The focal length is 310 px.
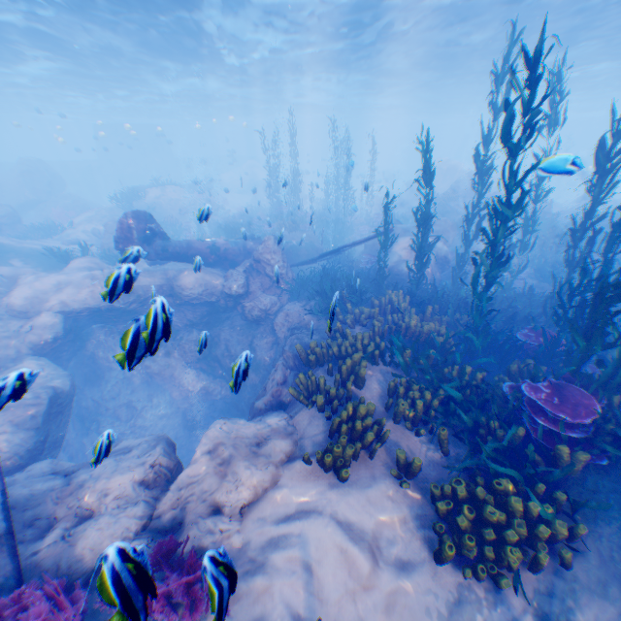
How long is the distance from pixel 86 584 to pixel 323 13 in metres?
24.4

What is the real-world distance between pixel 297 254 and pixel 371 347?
35.5 feet

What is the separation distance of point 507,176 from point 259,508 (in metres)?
7.48

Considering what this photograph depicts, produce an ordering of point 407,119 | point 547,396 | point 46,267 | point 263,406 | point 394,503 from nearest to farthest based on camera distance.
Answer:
1. point 394,503
2. point 547,396
3. point 263,406
4. point 46,267
5. point 407,119

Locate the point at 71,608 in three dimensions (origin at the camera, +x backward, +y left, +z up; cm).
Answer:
(-379, 292, -365)

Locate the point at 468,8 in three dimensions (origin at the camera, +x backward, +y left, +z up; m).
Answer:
(-16.80, -8.53, 16.35)

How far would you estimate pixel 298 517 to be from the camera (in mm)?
4688

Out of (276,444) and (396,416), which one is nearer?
(276,444)

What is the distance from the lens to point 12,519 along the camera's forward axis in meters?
4.60

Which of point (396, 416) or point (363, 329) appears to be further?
point (363, 329)

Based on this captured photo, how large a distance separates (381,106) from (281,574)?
53.0 metres

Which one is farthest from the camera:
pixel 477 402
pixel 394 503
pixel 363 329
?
pixel 363 329

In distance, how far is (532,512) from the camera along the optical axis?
4105mm

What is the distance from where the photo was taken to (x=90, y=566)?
4.33 metres

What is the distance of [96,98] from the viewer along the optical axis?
1506 inches

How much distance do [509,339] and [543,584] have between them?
5.43 metres

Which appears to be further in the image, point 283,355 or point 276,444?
point 283,355

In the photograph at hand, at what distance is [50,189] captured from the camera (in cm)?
3028

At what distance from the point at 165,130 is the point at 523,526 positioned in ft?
294

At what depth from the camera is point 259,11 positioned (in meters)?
17.0

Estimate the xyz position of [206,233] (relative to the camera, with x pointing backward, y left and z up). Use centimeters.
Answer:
(-2253, 757, 560)

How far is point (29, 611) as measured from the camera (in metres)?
3.71

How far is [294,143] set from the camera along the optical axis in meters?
26.4
